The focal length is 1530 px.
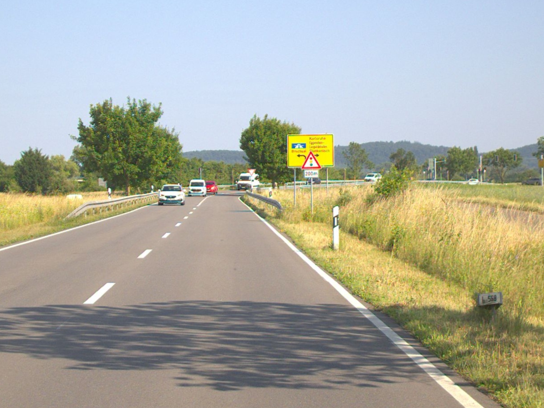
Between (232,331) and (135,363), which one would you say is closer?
(135,363)

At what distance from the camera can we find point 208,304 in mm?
19323

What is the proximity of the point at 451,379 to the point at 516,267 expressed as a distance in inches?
452

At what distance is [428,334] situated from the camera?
50.6 ft

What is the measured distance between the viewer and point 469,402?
10857 mm

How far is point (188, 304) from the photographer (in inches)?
763

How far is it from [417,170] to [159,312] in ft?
115

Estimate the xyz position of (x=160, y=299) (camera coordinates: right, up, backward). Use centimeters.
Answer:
(-146, -124, -2015)

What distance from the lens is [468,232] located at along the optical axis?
96.8ft

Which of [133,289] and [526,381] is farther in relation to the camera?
[133,289]

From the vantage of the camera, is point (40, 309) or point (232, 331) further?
point (40, 309)

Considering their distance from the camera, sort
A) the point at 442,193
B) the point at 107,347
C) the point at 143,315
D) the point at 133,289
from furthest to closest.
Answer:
the point at 442,193
the point at 133,289
the point at 143,315
the point at 107,347

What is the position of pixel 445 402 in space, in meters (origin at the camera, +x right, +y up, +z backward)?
(1.22, -1.39, -10.87)

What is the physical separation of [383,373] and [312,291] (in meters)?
9.15

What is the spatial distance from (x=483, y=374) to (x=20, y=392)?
12.1 ft

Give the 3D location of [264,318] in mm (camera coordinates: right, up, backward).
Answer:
(-88, -1294, -17531)

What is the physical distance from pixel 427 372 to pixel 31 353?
3628 mm

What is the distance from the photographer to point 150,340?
1499 centimetres

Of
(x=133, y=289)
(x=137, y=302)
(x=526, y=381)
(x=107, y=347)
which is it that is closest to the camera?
(x=526, y=381)

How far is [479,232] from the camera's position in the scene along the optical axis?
28487 mm

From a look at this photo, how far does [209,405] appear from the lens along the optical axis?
10.7 m

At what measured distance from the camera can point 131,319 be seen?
17098 millimetres

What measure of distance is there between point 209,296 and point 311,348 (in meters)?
6.32
